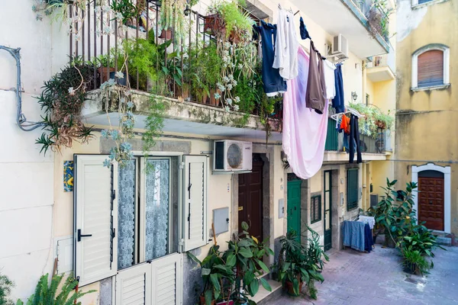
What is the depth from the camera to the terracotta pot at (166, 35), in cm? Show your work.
Edges: (158, 36), (172, 36)
True size across the view ≈ 19.9 cm
Size in pixels = 172 − 158 = 14 px
Focal length ≈ 320 px
Depth = focal length × true size / size in pixels = 320 × 19.9 / 14 = 454.9 cm
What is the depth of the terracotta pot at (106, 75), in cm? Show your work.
Edges: (97, 71), (115, 71)
True size across the view ≈ 19.8 cm
Size in pixels = 115 − 97 = 18 px
Depth = focal length × true size / size in pixels = 320 × 19.8 / 18 = 352.0 cm
